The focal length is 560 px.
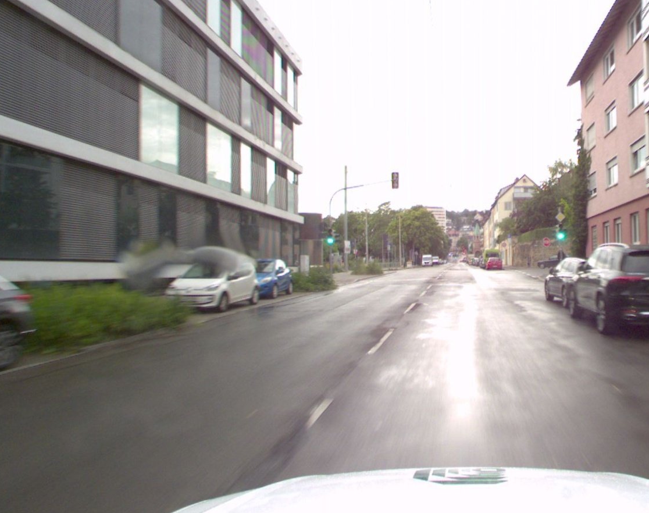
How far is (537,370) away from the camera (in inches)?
273

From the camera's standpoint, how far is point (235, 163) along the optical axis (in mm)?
31263

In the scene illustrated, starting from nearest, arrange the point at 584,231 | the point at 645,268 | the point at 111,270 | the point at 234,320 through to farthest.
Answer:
the point at 645,268 → the point at 234,320 → the point at 111,270 → the point at 584,231

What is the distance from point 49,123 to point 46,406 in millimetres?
13602

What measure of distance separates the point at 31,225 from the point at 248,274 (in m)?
5.83

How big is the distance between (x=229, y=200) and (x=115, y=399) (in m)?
23.3

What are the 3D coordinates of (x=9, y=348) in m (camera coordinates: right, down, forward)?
(-4.44, 1.34, 9.60)

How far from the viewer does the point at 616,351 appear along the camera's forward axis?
317 inches

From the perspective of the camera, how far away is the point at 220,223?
29.3 meters

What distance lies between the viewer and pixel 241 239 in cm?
3175

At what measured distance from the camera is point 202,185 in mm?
26773

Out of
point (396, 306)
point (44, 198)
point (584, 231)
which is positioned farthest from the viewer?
point (584, 231)

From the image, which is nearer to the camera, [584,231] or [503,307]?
[503,307]

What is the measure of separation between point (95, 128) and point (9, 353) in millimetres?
12287

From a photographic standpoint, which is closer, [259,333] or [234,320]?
[259,333]

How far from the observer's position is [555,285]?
16.5m

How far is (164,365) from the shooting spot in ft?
29.4

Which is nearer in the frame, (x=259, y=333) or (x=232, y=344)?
(x=232, y=344)

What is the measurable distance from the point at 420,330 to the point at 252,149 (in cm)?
2400

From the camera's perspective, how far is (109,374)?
27.7 ft

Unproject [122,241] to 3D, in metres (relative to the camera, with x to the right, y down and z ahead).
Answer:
(-6.59, -0.52, 21.59)

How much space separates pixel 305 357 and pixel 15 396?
345 centimetres

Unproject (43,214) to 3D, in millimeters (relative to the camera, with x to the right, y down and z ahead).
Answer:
(-7496, -1166, 17978)
